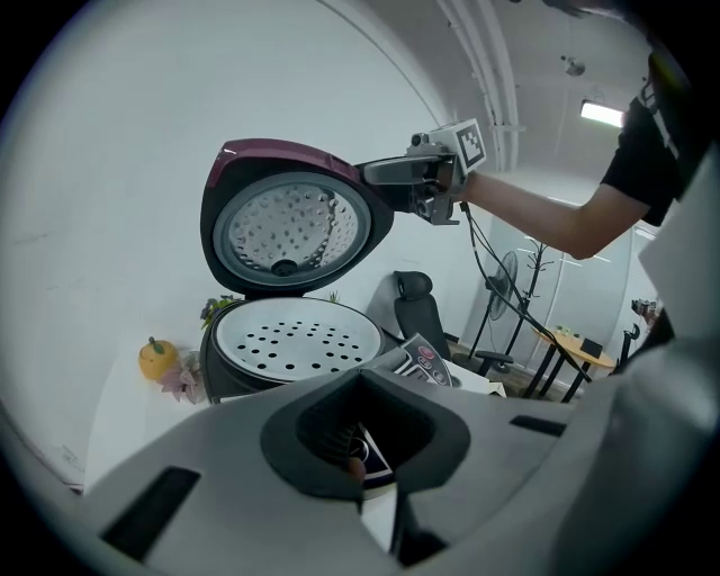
**What depth would a depth sensor at the camera report for the white tray? No need to be exact. Write can't see it for anything that's not in the picture.**
271 mm

**What's the camera's distance to the control panel? No need to be exact. Write can't see it for anything that's not in the picture.**
156 mm

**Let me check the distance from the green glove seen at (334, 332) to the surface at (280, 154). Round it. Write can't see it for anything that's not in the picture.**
can't see it

**From the camera's point of view, which is nearer: the surface at (259, 307) or the surface at (460, 303)?**
The surface at (259, 307)

**How far is the surface at (411, 323) from me, looking through this camera? No need to be exact.**
827 mm

